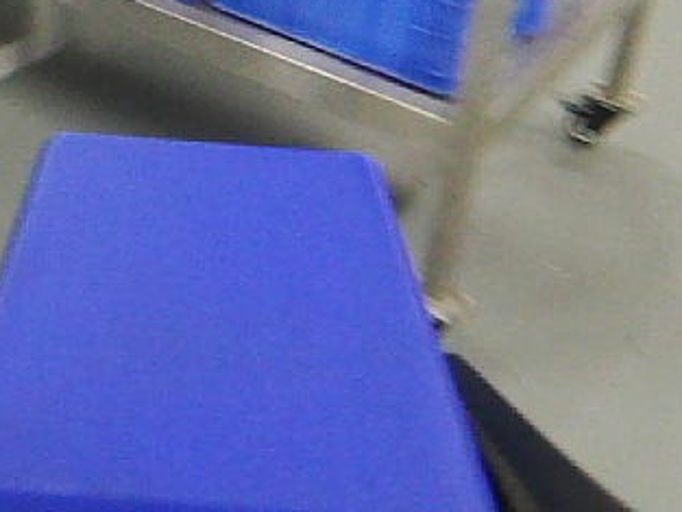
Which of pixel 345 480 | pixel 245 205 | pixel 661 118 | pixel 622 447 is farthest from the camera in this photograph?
pixel 661 118

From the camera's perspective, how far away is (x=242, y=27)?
1.51 metres

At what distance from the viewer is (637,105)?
88.25 inches

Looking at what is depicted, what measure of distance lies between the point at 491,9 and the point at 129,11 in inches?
22.44

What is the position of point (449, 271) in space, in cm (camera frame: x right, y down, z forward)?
(14.6, 1.9, 150.7)

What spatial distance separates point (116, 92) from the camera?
2074 mm

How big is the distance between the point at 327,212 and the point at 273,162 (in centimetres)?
1.6

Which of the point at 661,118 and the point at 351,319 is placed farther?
the point at 661,118

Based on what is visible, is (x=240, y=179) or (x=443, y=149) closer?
(x=240, y=179)

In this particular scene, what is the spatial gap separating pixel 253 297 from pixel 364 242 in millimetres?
19

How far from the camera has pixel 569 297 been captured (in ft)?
5.73

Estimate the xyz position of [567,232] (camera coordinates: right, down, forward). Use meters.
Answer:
(0.376, -0.043, 1.879)

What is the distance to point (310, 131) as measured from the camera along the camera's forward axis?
6.661ft

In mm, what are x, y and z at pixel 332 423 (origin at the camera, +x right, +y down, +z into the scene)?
(-1, 15, 102)

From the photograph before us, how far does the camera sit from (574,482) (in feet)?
0.34

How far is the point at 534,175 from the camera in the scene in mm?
2005

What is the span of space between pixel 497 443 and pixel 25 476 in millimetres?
44

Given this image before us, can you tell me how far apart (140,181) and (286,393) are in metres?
0.05

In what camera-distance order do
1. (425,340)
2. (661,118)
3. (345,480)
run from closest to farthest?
(345,480) < (425,340) < (661,118)

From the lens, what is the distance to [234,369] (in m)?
0.11

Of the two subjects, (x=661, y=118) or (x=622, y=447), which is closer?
(x=622, y=447)

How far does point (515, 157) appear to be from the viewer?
2.04 meters

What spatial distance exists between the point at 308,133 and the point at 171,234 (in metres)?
1.89
